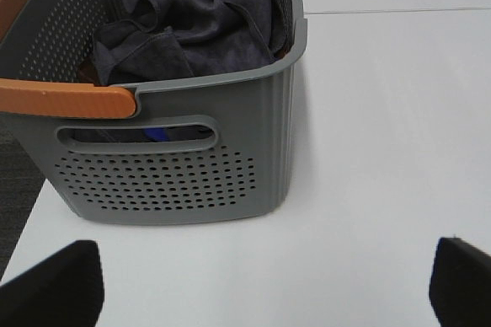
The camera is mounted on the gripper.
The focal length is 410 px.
How far should the hand move laterally to line up with the grey perforated basket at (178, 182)? [inches] Return JSON. Positive means right.
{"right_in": -3.0}
How far should the hand move laterally to line up with the orange handle? [inches] Return JSON. Count right as positive.
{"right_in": -5.1}
Find the distance between the orange handle and the camera. [inches] Return JSON.
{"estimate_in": 11.0}
Find the gripper-frame vertical offset from the pointing axis to the orange handle. [inches] Return JSON. Count down as positive.
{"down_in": -0.4}
Camera distance of the grey perforated basket? [inches] Return JSON.
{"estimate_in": 14.4}
